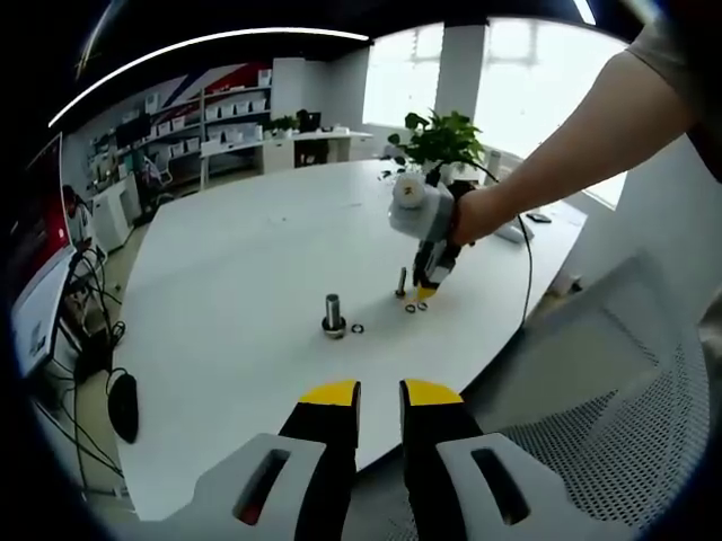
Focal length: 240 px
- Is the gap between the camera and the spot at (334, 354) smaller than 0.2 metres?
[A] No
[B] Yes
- [A]
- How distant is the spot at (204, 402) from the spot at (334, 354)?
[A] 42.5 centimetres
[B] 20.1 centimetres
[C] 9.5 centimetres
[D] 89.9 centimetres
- [B]
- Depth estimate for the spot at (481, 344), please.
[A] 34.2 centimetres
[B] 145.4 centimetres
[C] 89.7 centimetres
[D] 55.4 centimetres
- [A]
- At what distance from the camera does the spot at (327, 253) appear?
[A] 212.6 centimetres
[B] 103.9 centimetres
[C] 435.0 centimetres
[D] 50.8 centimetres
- [D]
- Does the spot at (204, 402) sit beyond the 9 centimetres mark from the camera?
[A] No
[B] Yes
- [B]
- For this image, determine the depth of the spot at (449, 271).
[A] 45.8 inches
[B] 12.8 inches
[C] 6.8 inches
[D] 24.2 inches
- [B]
